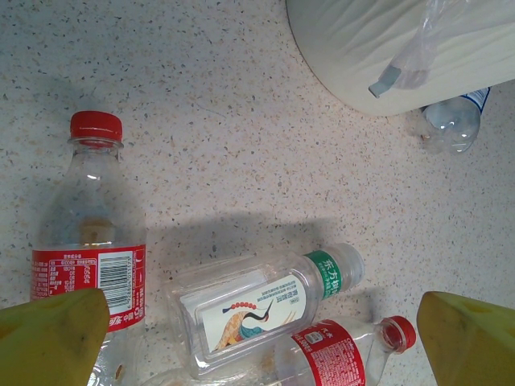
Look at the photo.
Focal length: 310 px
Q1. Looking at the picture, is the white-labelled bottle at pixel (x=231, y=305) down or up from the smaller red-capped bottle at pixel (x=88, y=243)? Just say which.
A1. down

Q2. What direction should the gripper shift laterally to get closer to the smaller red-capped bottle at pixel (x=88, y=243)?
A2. left

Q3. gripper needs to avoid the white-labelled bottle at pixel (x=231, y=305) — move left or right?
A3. right

